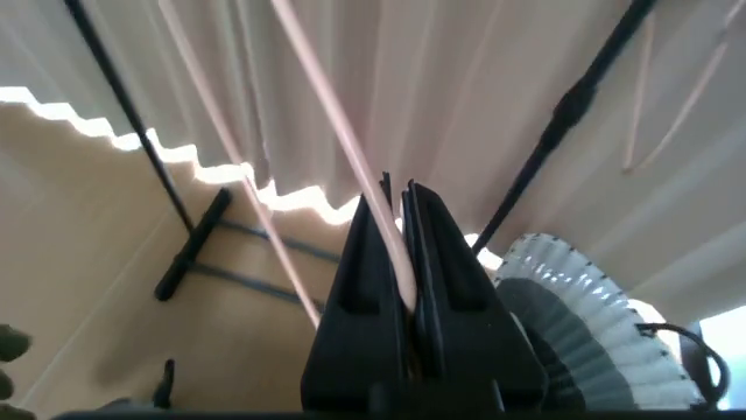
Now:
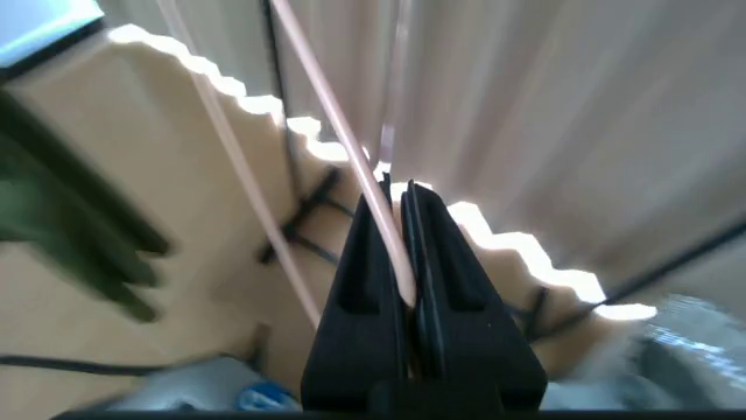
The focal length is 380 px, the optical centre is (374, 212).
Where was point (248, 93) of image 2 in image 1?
[116, 131]
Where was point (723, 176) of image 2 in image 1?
[539, 130]
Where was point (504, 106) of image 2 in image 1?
[360, 101]
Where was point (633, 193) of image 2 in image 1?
[482, 158]
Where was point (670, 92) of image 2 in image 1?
[481, 67]
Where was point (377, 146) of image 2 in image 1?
[260, 161]
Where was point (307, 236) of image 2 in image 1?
[206, 262]
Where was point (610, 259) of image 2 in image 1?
[485, 221]
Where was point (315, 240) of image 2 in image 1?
[216, 265]
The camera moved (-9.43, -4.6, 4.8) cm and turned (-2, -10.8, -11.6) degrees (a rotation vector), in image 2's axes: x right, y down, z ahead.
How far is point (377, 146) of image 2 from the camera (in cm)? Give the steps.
In image 1: (260, 161)
Lens distortion: small
With the camera's turn undone = (260, 161) rotated by (2, 10.8, 11.6) degrees = (347, 135)
Parallax in x = 347 - 377 = -30 px
Pixels from centre = 347 - 374 = -27 px
Depth = (focal length · move right - pixels from centre · move ahead) / parallax = (380 · (-9.43) - (-27) · 4.8) / (-30) = (-3583.4 - (-129.6)) / (-30) = -3453.8 / (-30) = 115.1 cm
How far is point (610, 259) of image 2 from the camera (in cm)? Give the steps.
In image 1: (485, 221)
Lens distortion: small
With the camera's turn undone = (485, 221) rotated by (2, 10.8, 11.6) degrees = (564, 239)
Parallax in x = 564 - 610 = -46 px
Pixels from centre = 564 - 374 = 190 px
Depth = (focal length · move right - pixels from centre · move ahead) / parallax = (380 · (-9.43) - 190 · 4.8) / (-46) = (-3583.4 - 912) / (-46) = -4495.4 / (-46) = 97.7 cm
